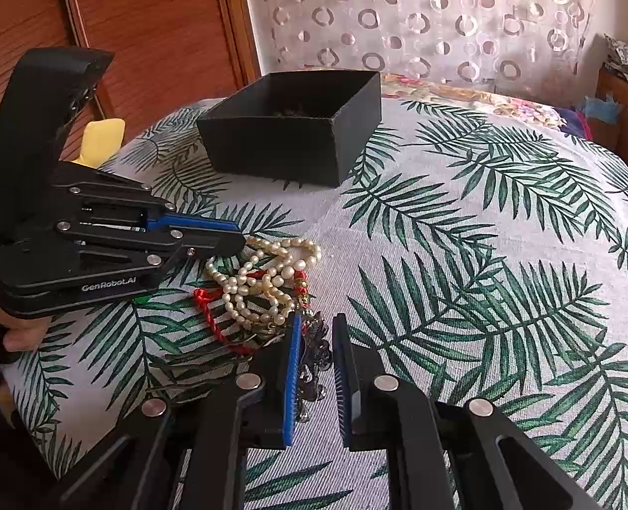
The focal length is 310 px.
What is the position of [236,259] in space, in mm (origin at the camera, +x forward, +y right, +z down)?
(189, -49, 3)

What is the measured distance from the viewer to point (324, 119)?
18.4 cm

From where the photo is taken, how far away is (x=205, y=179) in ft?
0.87

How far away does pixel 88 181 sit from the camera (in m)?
0.14

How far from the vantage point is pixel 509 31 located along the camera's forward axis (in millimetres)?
1192

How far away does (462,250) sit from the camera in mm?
168

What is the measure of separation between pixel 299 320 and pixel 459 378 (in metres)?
0.08

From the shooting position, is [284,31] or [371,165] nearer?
[371,165]

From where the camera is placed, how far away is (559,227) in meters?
0.17

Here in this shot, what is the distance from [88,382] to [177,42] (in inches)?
47.21

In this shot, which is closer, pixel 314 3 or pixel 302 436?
pixel 302 436

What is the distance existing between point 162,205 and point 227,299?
7.1 cm

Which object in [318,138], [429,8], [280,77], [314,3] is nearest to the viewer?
[318,138]

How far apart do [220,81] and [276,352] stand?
54.18 inches

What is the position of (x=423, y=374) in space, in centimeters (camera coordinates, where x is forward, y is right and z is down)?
(12.5, 4.9, 5.4)

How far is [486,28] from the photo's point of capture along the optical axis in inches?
49.63

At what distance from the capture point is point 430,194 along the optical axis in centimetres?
20.6

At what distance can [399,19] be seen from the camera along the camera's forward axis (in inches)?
57.83

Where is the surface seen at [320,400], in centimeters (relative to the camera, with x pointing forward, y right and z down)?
(12.4, 0.3, 6.4)

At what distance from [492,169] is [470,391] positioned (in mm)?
186

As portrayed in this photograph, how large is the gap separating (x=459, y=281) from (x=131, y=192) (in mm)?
200

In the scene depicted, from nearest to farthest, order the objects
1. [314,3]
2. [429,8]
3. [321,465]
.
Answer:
[321,465] → [429,8] → [314,3]

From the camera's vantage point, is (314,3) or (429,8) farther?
(314,3)
